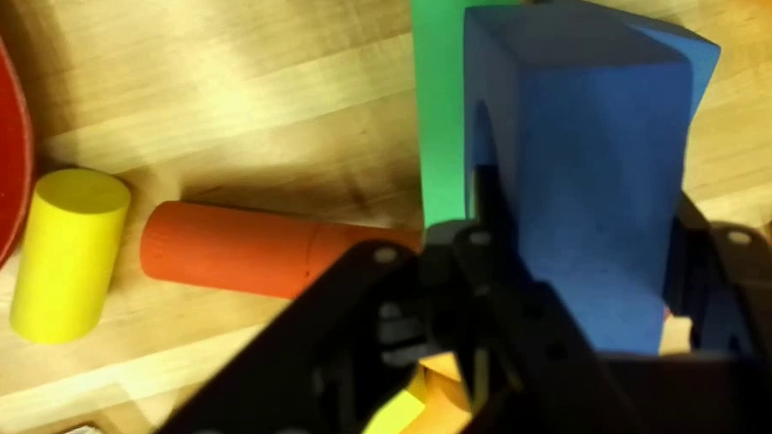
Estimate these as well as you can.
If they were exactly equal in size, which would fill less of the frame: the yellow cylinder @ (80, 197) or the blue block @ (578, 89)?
the yellow cylinder
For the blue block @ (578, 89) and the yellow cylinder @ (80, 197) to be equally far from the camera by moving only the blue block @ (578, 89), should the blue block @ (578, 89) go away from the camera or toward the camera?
away from the camera
